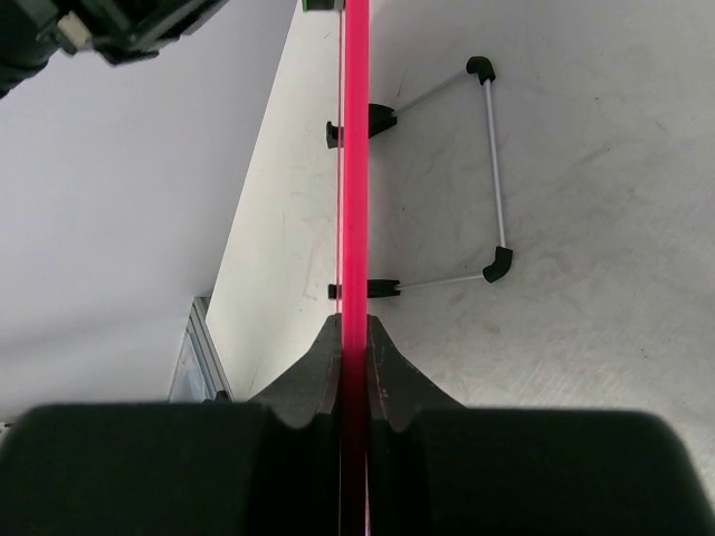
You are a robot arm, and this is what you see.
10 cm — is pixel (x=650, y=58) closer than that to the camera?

no

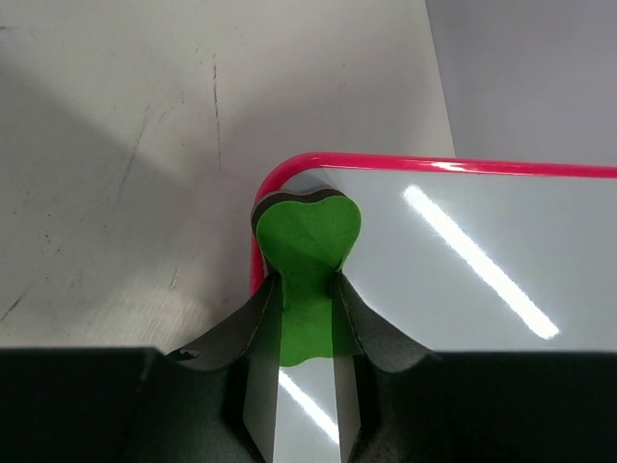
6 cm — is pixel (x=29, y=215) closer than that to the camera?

no

